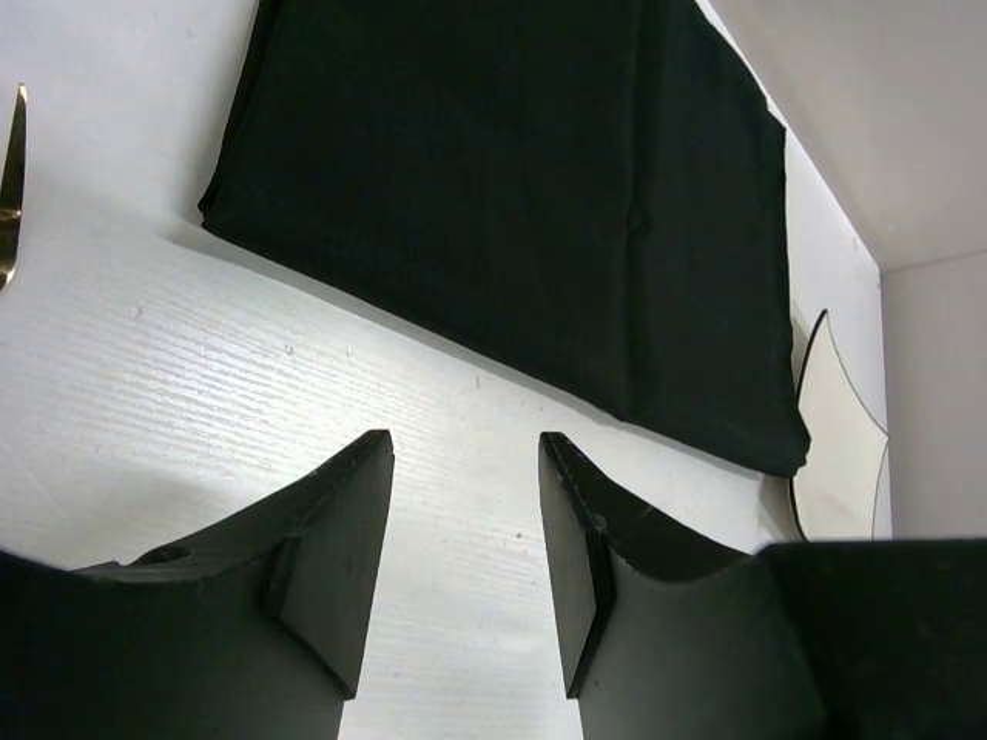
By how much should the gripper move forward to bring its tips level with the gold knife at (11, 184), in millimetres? For the fingertips to be even with the gold knife at (11, 184), the arm must advance 59 millimetres.
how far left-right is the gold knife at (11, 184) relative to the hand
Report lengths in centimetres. The lateral move that lines the hand up with the gold knife at (11, 184) is 12.3 centimetres left.
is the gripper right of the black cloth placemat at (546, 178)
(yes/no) No.
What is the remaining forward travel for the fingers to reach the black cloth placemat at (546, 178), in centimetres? Depth-wise, along the approach, the black cloth placemat at (546, 178) lies in front of the fingers by 18.6 centimetres.
